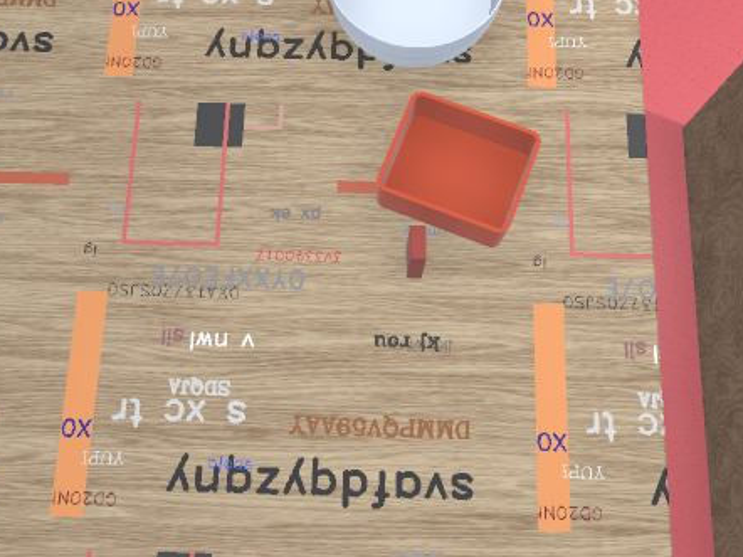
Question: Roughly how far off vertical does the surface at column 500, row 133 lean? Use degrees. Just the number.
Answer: 1

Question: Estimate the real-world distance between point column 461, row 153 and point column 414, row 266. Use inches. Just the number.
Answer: 4.5

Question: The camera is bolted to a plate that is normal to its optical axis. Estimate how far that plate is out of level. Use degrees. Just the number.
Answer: 15

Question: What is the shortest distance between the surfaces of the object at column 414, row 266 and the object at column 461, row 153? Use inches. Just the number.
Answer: 0.8

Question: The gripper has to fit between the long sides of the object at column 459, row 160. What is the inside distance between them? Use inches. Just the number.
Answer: 3.2

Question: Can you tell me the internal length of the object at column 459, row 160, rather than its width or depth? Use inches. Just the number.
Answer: 3.9

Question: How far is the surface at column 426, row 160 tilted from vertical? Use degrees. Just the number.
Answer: 90

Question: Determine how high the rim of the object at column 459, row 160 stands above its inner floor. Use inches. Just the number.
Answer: 1.3

